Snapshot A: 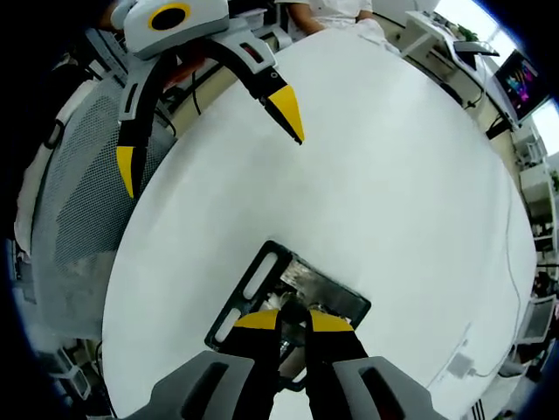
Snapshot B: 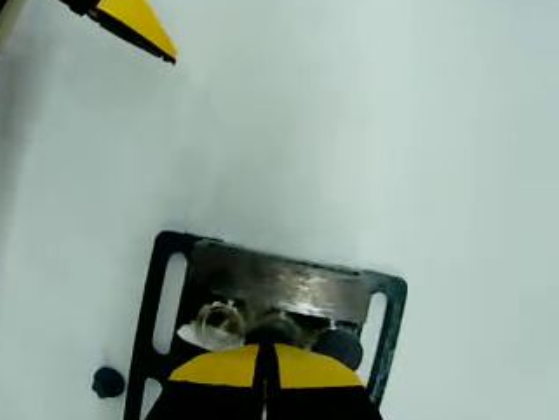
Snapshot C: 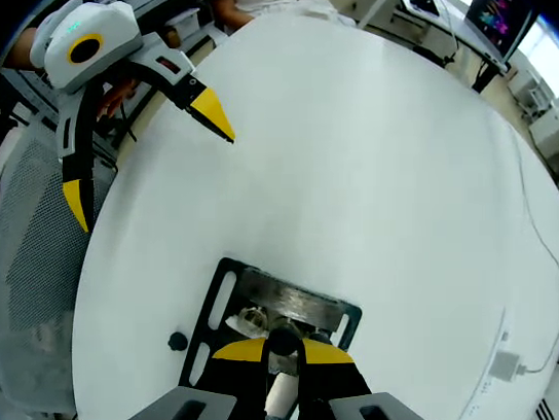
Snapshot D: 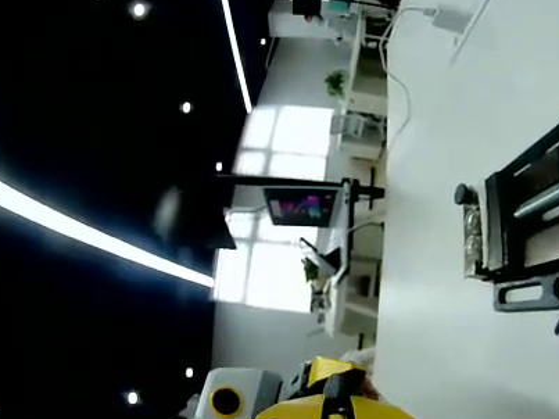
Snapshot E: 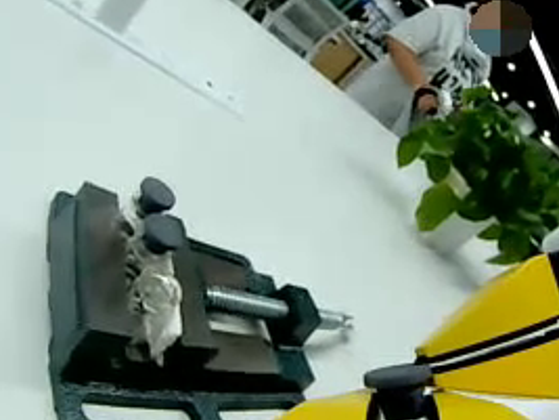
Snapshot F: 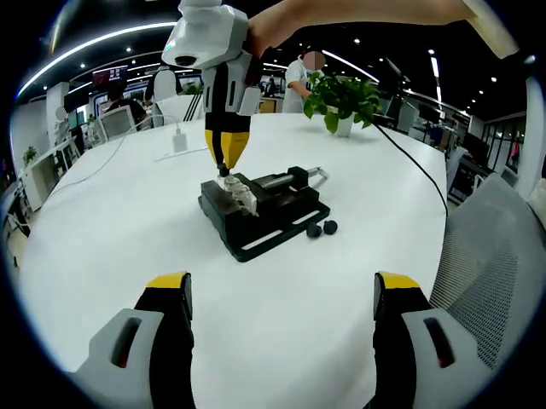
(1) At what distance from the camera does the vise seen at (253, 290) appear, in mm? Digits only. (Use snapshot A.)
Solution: 182
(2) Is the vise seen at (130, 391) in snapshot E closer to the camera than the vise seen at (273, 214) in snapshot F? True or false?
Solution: True
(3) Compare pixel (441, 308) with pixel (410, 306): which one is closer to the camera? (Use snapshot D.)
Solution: pixel (441, 308)
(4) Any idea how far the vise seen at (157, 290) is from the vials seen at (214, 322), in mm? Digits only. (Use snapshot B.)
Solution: 59
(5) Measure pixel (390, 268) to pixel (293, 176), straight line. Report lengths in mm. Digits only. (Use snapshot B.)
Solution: 74
